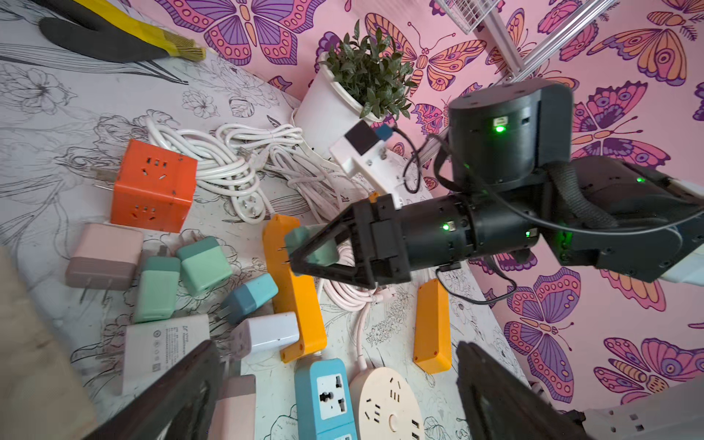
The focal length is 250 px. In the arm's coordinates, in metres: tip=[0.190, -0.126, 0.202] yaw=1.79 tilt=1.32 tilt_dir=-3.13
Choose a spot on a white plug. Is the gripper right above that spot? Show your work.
White plug: at (270, 332)
Spot straight below the gripper: (197, 419)
Error right in the picture ≈ 0.029 m
Error up in the picture ≈ 0.058 m
Picture right, in the arm's axes = (cos(yaw), sin(yaw)) = (cos(1.79), sin(1.79)) = (-0.217, 0.976)
Picture up, in the arm's axes = (-sin(yaw), cos(yaw)) = (-0.976, -0.217)
Move = error right × picture right + error up × picture up = 0.029 × (-0.217, 0.976) + 0.058 × (-0.976, -0.217) = (-0.063, 0.016) m
Target = tip + move = (0.190, -0.126) + (-0.063, 0.016) = (0.127, -0.110) m
Distance to move = √((-0.063)² + 0.016²) = 0.065 m
Lined up (within 0.02 m)? 0.065 ≥ 0.02, so no
